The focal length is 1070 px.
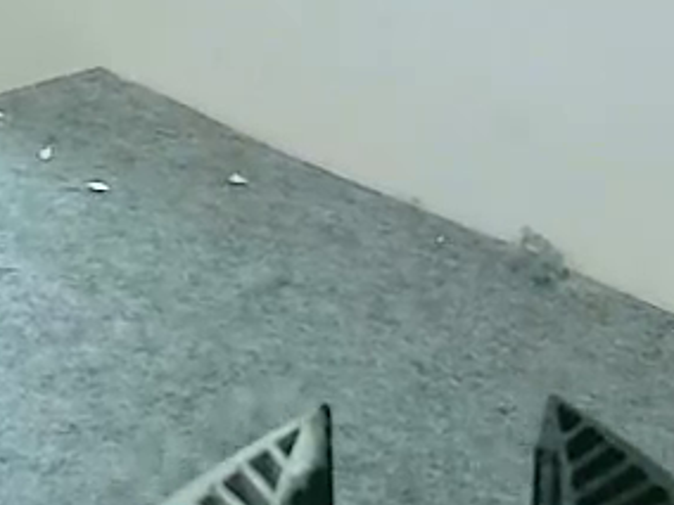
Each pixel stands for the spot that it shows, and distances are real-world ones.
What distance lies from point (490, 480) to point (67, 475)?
0.137 meters

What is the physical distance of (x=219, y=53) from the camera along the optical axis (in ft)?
1.947

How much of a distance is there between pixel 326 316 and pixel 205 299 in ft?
0.162

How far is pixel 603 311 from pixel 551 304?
2.5cm

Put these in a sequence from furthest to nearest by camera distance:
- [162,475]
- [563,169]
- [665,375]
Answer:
[563,169] > [665,375] > [162,475]

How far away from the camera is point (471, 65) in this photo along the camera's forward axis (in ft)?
1.673

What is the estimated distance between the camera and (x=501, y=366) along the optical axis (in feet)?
1.401

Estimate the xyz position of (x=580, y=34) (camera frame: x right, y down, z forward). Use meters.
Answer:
(0.109, -0.099, 0.474)

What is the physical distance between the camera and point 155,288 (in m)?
0.445

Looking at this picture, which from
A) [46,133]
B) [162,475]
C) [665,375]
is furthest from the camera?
[46,133]

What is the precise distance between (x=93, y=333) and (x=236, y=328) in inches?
2.08

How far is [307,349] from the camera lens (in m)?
0.419

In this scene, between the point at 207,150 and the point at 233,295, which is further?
the point at 207,150

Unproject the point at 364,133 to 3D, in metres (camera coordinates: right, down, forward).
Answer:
(0.014, -0.062, 0.557)

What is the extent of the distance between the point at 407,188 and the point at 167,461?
0.241m

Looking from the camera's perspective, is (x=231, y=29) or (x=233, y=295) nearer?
(x=233, y=295)

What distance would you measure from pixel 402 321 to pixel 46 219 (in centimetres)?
16.3

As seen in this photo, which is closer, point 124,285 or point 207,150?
point 124,285

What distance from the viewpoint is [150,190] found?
52.0cm

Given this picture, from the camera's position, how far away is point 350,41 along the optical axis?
1.782 ft

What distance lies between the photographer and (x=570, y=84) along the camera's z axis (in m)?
0.485

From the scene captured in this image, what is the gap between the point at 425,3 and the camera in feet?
1.681

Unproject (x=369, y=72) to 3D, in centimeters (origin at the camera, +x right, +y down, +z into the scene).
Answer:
(1.6, -9.1, 54.3)
